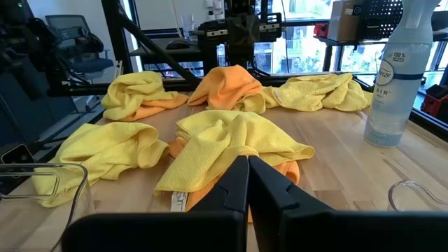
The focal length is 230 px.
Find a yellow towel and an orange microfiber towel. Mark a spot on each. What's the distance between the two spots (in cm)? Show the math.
Yellow towel: at (119, 146), depth ≈ 38.9 cm
Orange microfiber towel: at (229, 86), depth ≈ 54.1 cm
Gap in the image plane ≈ 22.9 cm
Depth gap = 54.1 − 38.9 = 15.2 cm
Total distance = √(gap in the image plane² + depth gap²) = √(22.9² + 15.2²) = 27.5 cm
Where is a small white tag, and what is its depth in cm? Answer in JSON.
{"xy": [179, 197], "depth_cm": 30.3}
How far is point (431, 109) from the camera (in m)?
2.198
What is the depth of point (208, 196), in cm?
6.7
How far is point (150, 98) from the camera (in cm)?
58.2
